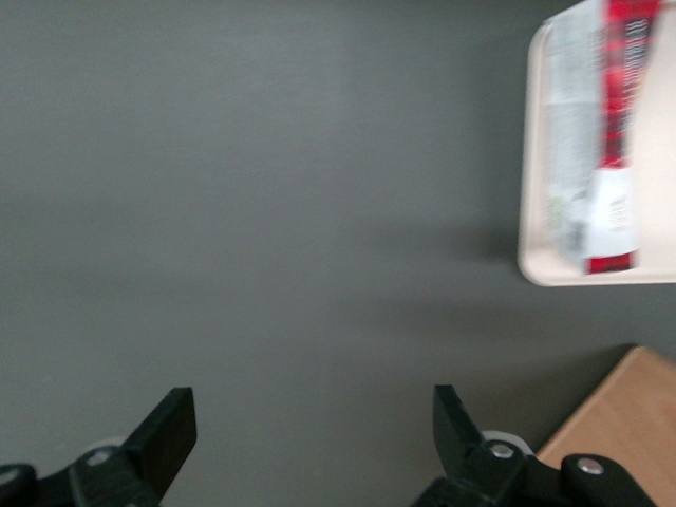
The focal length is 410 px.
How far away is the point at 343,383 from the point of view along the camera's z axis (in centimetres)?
51.0

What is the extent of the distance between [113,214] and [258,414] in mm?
307

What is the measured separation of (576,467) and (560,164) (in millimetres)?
363

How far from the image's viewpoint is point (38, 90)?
0.445m

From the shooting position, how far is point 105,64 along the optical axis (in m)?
0.430

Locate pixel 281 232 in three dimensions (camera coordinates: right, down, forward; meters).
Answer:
(-0.067, -0.029, 0.463)

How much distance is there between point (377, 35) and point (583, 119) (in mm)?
204

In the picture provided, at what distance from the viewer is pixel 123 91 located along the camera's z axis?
436 mm

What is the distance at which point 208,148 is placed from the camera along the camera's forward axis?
0.444 m

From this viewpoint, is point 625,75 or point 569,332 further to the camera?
point 569,332

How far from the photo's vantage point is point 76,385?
55.4 centimetres

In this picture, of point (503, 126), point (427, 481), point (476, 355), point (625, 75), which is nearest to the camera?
point (625, 75)

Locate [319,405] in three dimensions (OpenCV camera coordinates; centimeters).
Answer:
(-2.7, 18.6, 52.2)

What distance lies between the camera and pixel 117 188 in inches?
18.41

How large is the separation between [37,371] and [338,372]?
413 mm

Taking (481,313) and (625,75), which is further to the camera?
(481,313)

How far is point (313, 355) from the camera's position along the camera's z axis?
0.503 meters

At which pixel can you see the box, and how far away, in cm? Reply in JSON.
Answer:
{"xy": [616, 137], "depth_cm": 29.6}
